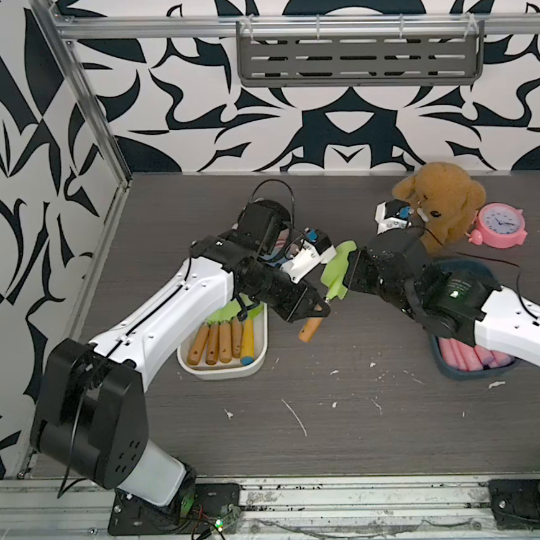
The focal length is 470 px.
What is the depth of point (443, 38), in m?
0.99
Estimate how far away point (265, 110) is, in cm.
113.2
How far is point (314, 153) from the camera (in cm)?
122.4
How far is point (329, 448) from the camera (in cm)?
82.0
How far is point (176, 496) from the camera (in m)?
0.65
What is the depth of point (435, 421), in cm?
85.7
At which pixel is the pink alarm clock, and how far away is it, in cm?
(496, 225), 110.1 cm
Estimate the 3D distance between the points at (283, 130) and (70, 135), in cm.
47.4
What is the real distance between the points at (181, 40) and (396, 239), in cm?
69.6
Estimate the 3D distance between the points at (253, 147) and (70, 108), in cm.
41.5
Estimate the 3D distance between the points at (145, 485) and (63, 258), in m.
0.60
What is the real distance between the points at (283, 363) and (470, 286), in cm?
47.1
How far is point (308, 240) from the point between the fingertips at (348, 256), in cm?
8.1
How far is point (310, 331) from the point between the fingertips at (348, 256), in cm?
14.6
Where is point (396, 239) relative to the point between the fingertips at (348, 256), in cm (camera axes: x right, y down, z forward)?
5.2, -3.7, -21.0
